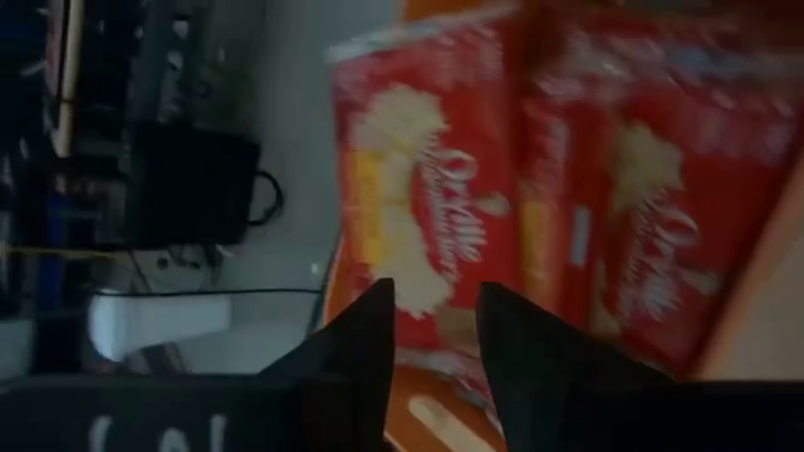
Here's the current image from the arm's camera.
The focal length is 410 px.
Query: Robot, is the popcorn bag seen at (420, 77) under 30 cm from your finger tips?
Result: yes
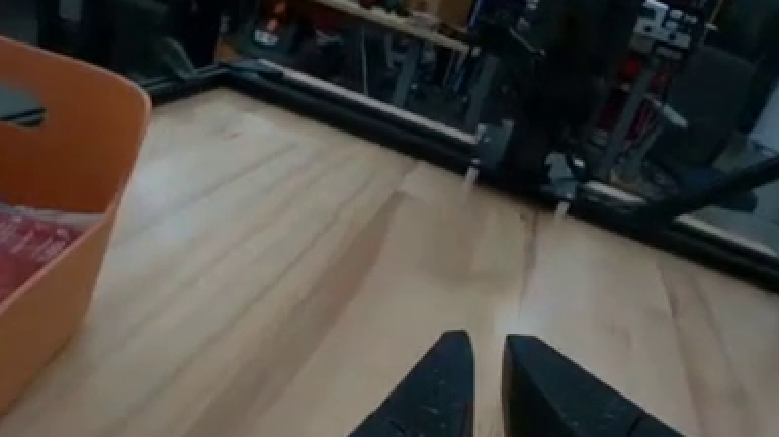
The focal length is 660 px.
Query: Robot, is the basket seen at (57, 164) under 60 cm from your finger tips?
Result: yes
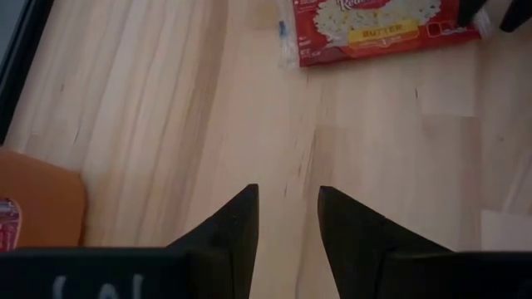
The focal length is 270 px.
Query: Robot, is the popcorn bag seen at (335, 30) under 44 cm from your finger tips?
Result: yes
